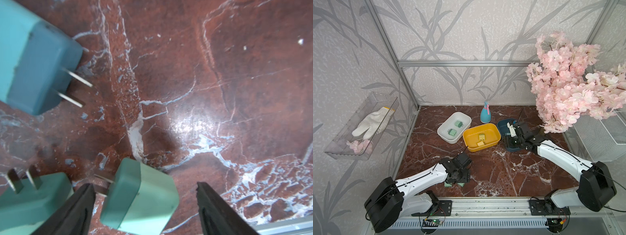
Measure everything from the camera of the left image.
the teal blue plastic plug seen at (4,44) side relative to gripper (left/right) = Left
